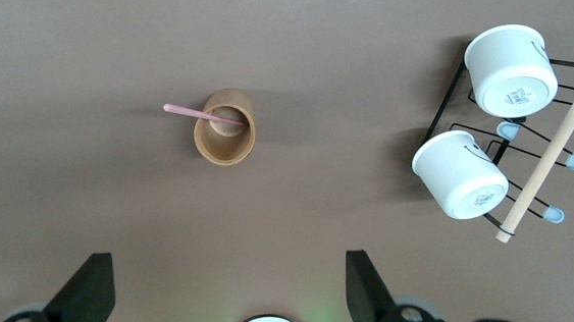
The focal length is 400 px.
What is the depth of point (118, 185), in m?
0.653
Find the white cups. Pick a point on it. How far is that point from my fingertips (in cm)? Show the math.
Where the fingertips would meet: pixel (231, 256), depth ~ 16.4 cm
White cups: pixel (510, 70), depth ~ 46.6 cm
Ahead = object depth - fingertip depth = 46.6 - 16.4 = 30.2 cm
Right of the fingertips ~ 31.2 cm
Down from the fingertips ~ -11.0 cm
Distance = sqrt(ahead**2 + right**2 + down**2) = sqrt(30.2**2 + 31.2**2 + (-11.0)**2) = 44.8 cm
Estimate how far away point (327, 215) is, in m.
0.670
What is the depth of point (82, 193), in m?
0.655
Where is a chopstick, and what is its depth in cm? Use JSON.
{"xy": [202, 114], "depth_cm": 50.3}
